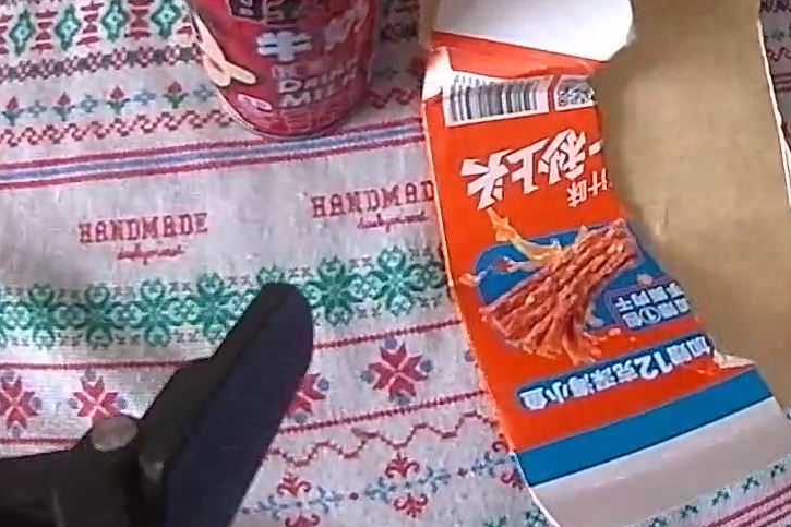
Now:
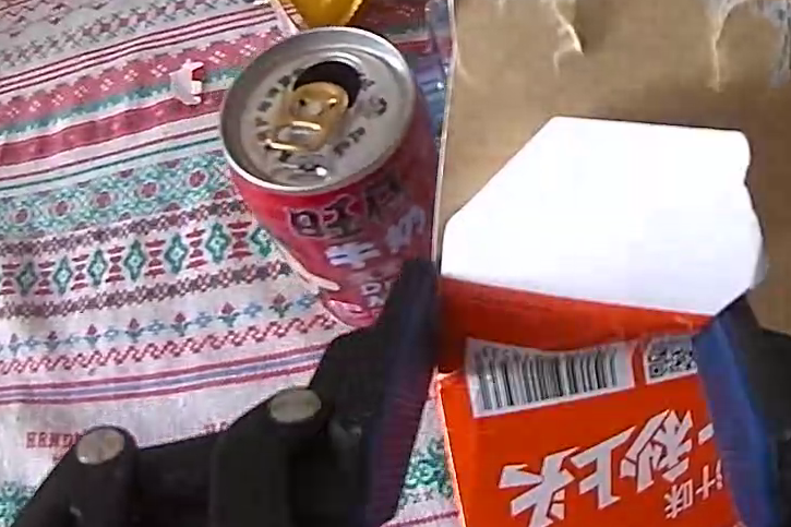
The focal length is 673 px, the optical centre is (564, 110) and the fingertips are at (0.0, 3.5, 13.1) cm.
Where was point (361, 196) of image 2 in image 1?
out of view
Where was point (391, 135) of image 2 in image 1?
out of view
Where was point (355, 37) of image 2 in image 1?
out of view
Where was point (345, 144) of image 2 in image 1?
out of view
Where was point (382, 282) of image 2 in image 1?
[304, 79]
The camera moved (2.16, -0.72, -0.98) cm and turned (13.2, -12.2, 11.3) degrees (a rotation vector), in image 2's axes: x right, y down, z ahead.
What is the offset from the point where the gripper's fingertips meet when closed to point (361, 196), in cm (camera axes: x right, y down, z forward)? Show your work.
Match in image 1: out of view, so can't triangulate
Estimated depth ≈ 13.8 cm
Right of the camera = (x - centre x) × depth / focal length = (361 - 564) × 13.8 / 673 = -4.2 cm
Down from the camera = (y - centre y) × depth / focal length = (196 - 110) × 13.8 / 673 = 1.8 cm
From the fingertips = (right, down, depth) - fingertips = (-4.2, 1.8, 13.8) - (0.0, 3.5, 13.1) = (-4.2, -1.7, 0.7) cm
Would closing now pinch that exact spot? maybe
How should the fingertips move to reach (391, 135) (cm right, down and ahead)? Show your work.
Match in image 1: out of view, so can't triangulate
Estimated depth ≈ 14.1 cm
Right of the camera = (x - centre x) × depth / focal length = (391 - 564) × 14.1 / 673 = -3.6 cm
Down from the camera = (y - centre y) × depth / focal length = (135 - 110) × 14.1 / 673 = 0.5 cm
From the fingertips = (right, down, depth) - fingertips = (-3.6, 0.5, 14.1) - (0.0, 3.5, 13.1) = (-3.6, -3.0, 1.0) cm
Would closing now pinch that exact spot? no
